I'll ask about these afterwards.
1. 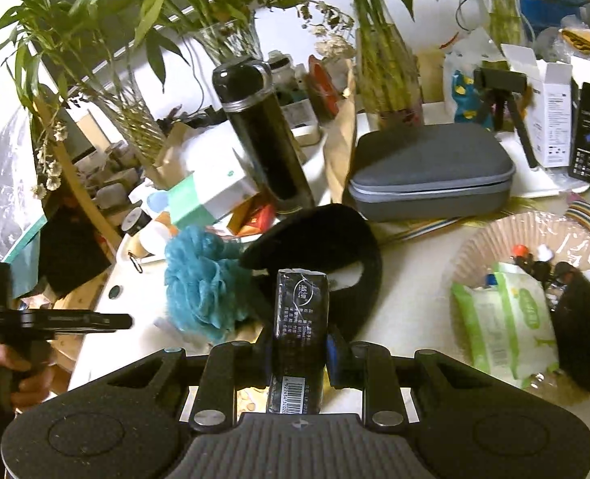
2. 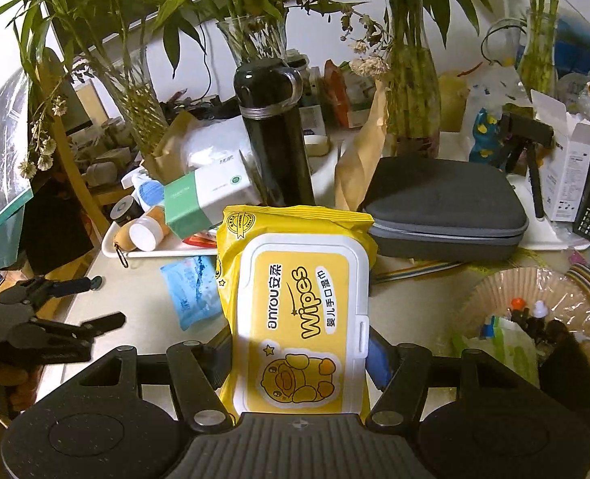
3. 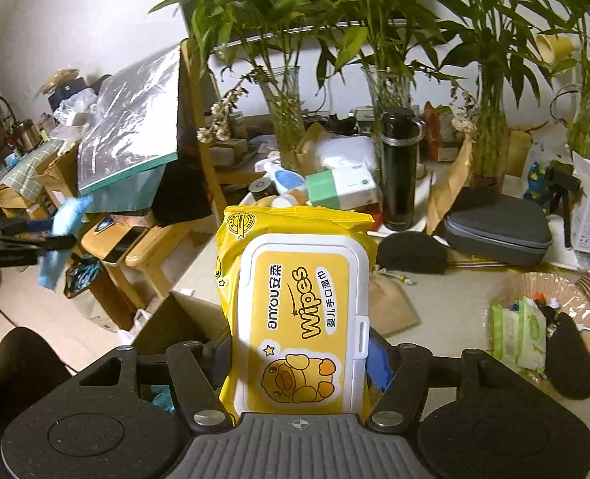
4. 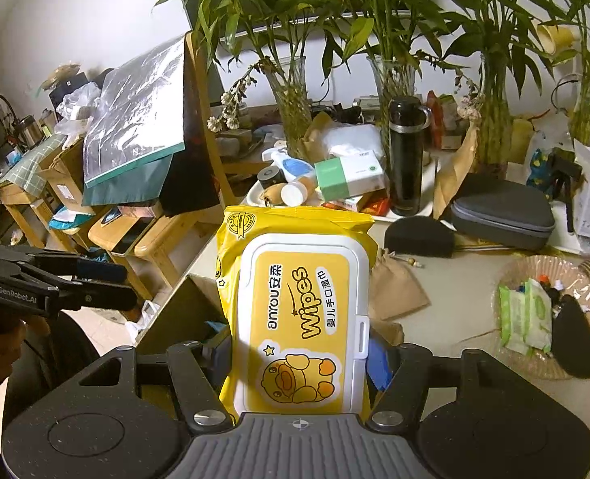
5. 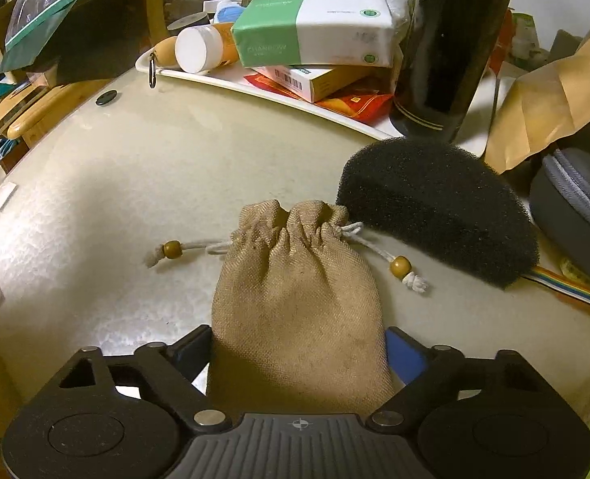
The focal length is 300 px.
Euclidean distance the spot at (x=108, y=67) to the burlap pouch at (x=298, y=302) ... 24.8 inches
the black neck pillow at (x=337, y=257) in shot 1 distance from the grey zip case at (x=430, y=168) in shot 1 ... 5.9 inches
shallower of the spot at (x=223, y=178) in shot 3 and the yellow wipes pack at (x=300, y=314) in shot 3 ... the yellow wipes pack at (x=300, y=314) in shot 3
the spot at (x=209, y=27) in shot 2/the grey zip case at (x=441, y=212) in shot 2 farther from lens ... the spot at (x=209, y=27) in shot 2
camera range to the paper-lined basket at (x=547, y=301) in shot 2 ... 10.5 inches
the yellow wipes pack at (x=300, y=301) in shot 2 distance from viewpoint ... 4.7 inches
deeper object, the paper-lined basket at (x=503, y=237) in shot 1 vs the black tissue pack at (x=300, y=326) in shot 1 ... the paper-lined basket
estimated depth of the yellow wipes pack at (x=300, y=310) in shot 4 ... 4.7 inches
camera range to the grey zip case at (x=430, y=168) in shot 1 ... 12.5 inches
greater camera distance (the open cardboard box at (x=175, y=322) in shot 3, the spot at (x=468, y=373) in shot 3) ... the open cardboard box at (x=175, y=322) in shot 3
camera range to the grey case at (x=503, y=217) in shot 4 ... 17.2 inches
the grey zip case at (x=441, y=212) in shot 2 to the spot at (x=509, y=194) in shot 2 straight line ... 4.2 inches
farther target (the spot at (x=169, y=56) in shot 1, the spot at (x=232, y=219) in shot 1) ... the spot at (x=169, y=56) in shot 1
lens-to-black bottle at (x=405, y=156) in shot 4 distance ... 20.2 inches
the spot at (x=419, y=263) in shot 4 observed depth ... 19.9 inches
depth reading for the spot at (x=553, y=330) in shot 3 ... 13.3 inches
